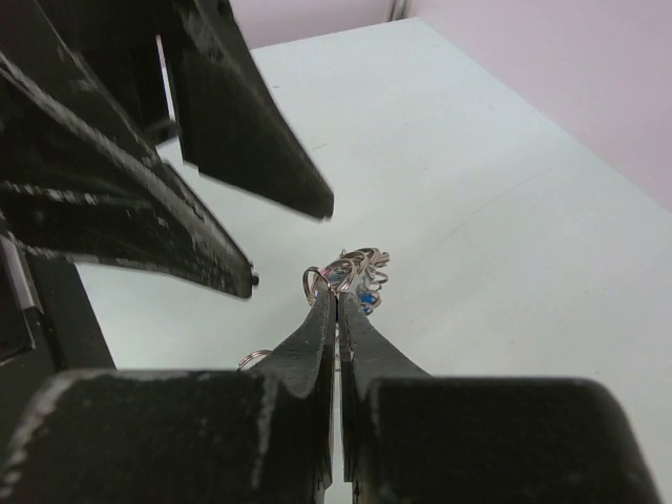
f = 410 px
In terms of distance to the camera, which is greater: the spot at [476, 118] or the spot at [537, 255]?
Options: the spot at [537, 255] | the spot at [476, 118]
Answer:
the spot at [476, 118]
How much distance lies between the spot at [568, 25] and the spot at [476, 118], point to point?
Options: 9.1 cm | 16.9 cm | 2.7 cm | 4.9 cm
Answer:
16.9 cm
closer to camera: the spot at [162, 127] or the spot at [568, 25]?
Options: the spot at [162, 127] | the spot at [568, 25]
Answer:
the spot at [162, 127]
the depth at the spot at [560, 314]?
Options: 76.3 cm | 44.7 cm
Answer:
44.7 cm
